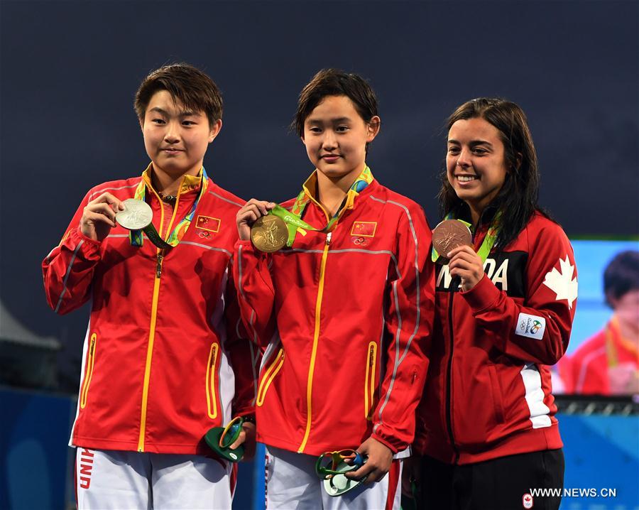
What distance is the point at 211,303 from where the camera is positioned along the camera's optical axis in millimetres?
5344

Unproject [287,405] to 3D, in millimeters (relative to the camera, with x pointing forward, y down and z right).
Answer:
(4988, 482, -101)

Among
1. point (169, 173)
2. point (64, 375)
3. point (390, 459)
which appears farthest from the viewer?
point (64, 375)

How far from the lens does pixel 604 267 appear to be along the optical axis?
19.1 meters

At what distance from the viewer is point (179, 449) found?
16.6 feet

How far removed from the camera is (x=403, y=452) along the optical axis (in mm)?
4965

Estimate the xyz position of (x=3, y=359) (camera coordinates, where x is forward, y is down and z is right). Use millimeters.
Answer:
(16797, 1118, -3401)

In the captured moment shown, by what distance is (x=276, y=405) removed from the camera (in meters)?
5.00

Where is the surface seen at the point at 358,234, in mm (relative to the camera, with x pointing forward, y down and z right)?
(5211, -70, 131)

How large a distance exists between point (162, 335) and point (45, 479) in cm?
936

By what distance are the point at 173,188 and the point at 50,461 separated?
9078 millimetres

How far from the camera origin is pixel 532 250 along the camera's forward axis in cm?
506

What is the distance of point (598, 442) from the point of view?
1240cm

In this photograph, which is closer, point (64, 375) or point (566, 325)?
point (566, 325)

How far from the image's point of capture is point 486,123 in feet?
17.4

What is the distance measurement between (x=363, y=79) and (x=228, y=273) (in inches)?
33.7

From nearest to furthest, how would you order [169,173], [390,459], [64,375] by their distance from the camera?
[390,459]
[169,173]
[64,375]

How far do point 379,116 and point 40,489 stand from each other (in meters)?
9.24

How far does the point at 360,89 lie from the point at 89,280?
1.15 m

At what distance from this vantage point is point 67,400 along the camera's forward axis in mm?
14078

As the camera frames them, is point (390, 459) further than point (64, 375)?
No

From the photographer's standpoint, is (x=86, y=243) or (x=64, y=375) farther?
(x=64, y=375)

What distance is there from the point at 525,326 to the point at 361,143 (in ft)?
3.25
